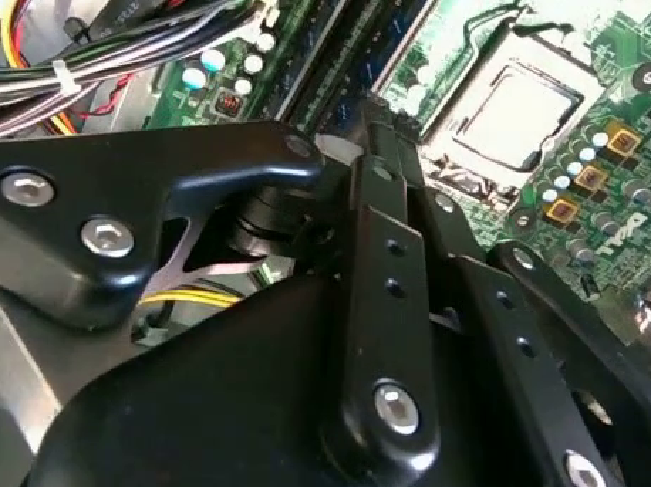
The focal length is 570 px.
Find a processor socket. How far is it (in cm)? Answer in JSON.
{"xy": [523, 98], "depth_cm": 20.3}
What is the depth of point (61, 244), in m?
0.07
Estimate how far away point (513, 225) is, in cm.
24.2
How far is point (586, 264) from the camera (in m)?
0.26
